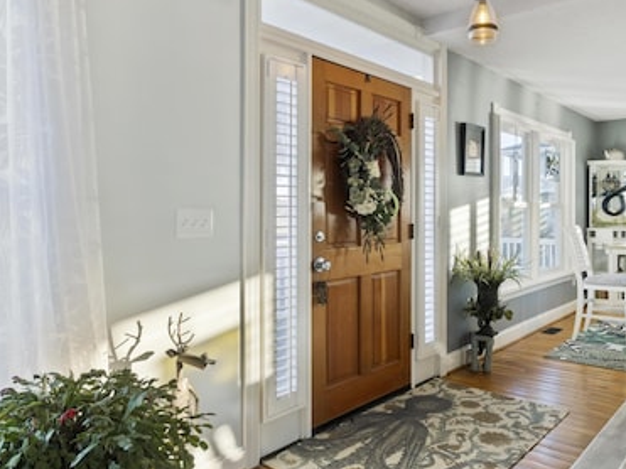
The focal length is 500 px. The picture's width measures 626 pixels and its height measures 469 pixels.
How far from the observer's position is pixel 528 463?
2.34m

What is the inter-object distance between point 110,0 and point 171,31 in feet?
0.82

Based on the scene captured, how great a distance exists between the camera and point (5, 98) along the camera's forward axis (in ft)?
5.68

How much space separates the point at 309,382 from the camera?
279 cm

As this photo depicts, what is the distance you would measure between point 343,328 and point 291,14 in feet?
5.91

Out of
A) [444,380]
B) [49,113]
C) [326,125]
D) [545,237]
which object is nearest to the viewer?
[49,113]

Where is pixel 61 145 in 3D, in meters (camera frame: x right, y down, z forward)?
(-0.82, -0.30, 1.82)

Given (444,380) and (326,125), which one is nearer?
(326,125)

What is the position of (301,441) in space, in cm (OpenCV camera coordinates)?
(-4, 110, 276)

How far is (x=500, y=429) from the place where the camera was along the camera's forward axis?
270 cm

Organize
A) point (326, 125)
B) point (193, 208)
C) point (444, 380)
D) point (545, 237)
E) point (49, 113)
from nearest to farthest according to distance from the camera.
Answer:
point (49, 113) < point (193, 208) < point (326, 125) < point (444, 380) < point (545, 237)

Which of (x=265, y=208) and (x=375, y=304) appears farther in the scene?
(x=375, y=304)

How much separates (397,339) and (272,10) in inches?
84.8

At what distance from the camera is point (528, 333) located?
4655mm

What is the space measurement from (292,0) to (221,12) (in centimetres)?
51

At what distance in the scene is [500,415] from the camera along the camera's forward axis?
287 centimetres

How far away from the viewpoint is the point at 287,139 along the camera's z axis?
265 centimetres

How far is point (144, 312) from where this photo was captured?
2169 millimetres

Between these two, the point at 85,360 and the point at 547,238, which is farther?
the point at 547,238

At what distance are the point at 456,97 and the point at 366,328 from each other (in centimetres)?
195

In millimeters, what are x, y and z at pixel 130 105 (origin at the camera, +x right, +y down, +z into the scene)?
(-703, -517, 2106)

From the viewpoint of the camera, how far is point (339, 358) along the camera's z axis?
2983 mm

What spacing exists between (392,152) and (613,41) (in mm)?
1977
